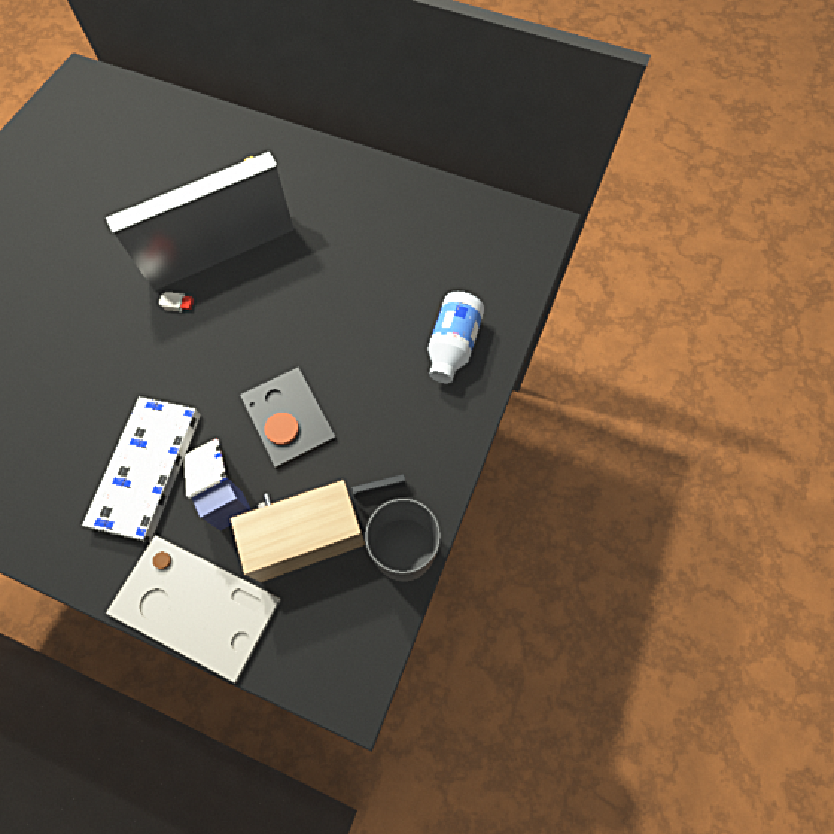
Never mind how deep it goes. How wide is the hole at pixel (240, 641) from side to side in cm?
2

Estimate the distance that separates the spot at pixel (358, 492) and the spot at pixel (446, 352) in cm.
20

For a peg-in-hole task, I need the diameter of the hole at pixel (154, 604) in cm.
3

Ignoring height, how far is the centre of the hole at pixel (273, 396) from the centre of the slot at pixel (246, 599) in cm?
25

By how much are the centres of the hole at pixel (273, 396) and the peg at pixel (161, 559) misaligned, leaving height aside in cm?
23

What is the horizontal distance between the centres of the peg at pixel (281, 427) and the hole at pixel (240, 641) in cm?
25

